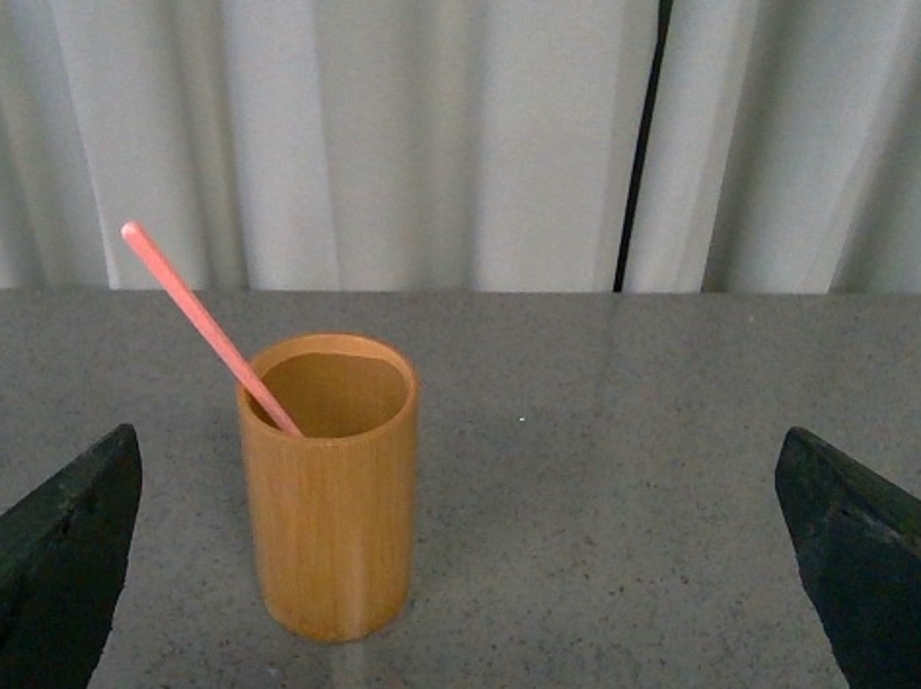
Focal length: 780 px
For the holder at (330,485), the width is 75mm.
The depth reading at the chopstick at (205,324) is 321mm.
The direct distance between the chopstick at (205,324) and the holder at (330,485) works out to 85mm.
